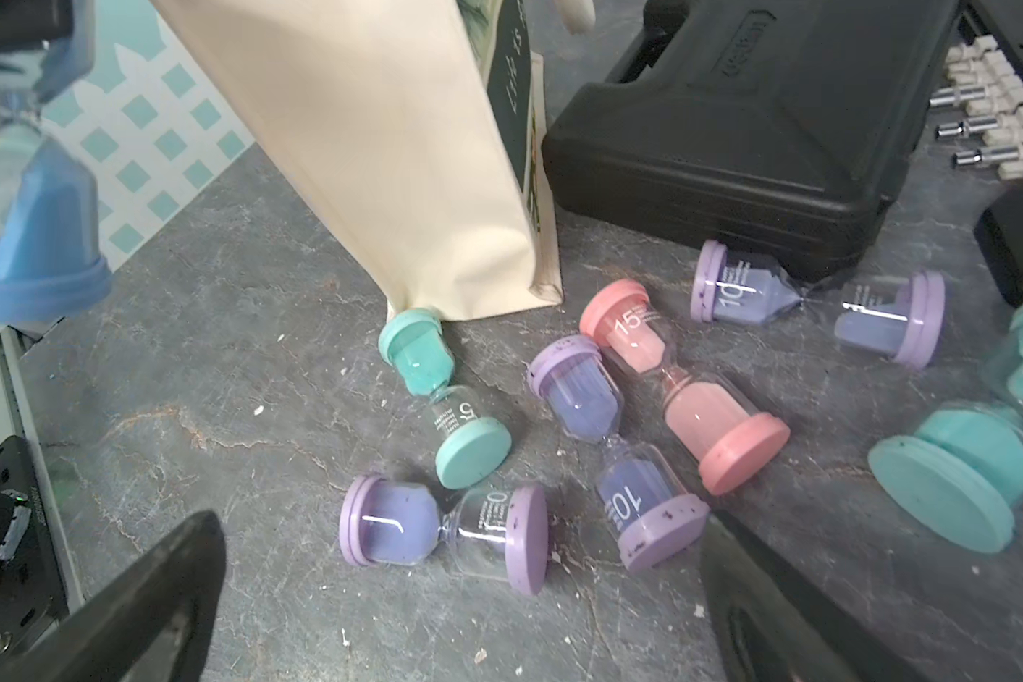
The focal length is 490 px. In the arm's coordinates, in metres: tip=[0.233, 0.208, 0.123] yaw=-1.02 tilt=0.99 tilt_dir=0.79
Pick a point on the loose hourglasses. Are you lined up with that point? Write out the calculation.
Loose hourglasses: at (680, 394)
Where the gripper would land if it went straight down: (577, 548)
Offset right in the image ≈ 0.053 m
Offset up in the image ≈ 0.060 m
Image right, in the arm's axes = (cos(yaw), sin(yaw)) = (cos(-1.02), sin(-1.02)) = (0.523, -0.852)
Image up, in the arm's axes = (-sin(yaw), cos(yaw)) = (0.852, 0.523)
Move = offset right × image right + offset up × image up = 0.053 × (0.523, -0.852) + 0.060 × (0.852, 0.523) = (0.079, -0.014) m
Target = tip + move = (0.233, 0.208) + (0.079, -0.014) = (0.312, 0.194) m
Distance to move = √(0.079² + (-0.014)²) = 0.080 m
Lined up (within 0.02 m)? 0.080 ≥ 0.02, so no
